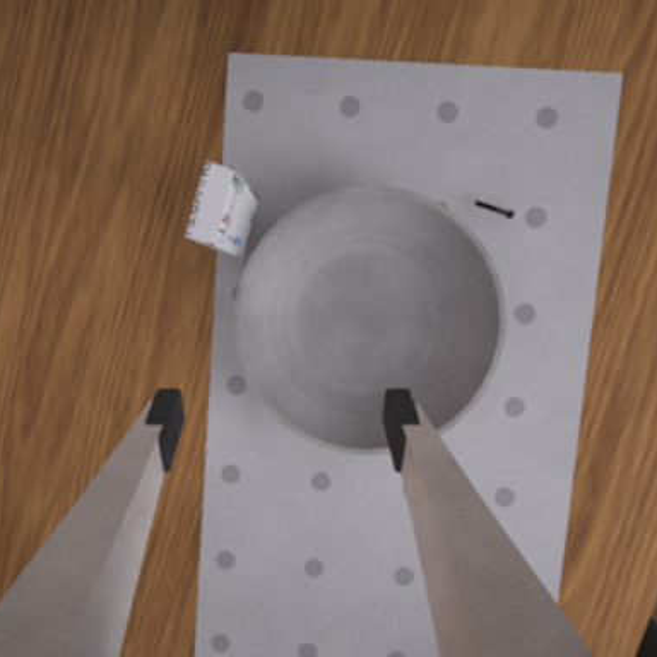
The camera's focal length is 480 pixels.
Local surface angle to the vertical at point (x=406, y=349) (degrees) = 90
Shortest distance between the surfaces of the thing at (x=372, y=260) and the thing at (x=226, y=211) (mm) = 8
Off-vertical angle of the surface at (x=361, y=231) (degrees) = 55
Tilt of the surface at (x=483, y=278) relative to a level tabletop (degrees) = 54
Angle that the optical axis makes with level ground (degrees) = 85
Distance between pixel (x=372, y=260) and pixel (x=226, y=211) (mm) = 100
